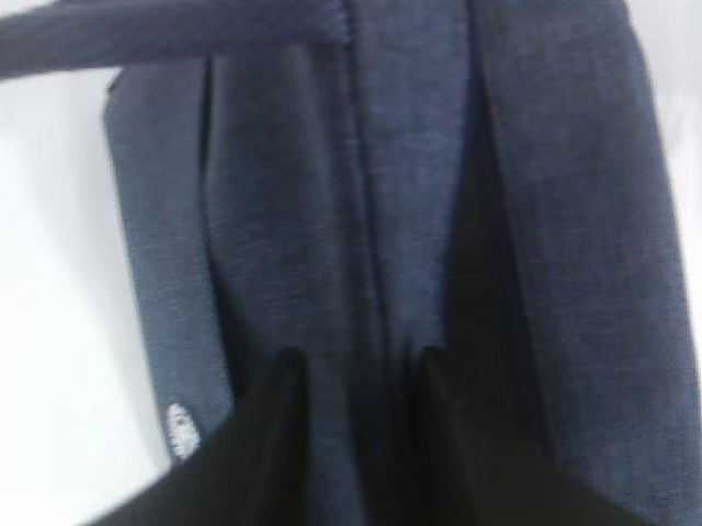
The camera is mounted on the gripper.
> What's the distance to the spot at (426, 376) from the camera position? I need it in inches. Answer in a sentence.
The depth is 4.0 inches.
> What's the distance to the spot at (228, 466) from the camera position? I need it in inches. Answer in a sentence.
The depth is 2.9 inches.
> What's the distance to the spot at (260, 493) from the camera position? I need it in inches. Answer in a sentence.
The depth is 2.7 inches.
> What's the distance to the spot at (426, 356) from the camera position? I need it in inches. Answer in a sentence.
The depth is 4.3 inches.
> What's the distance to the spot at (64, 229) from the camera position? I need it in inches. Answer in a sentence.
The depth is 9.6 inches.
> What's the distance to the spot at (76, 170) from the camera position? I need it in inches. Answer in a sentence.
The depth is 9.8 inches.
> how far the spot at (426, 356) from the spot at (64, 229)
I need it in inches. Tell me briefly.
Close to 7.9 inches.
